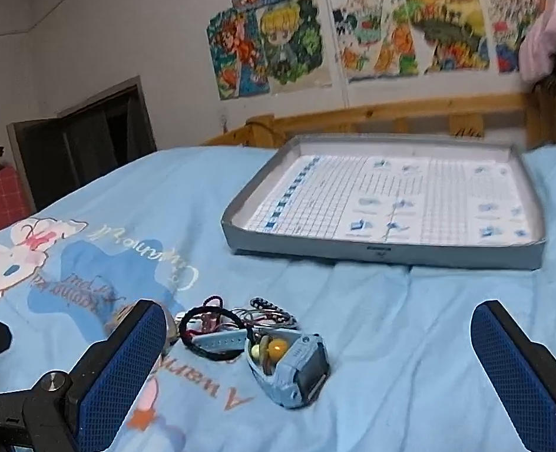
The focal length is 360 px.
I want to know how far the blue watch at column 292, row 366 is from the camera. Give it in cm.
22.2
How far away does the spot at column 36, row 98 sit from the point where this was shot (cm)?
209.2
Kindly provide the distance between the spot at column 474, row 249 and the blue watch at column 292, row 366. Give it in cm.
18.6
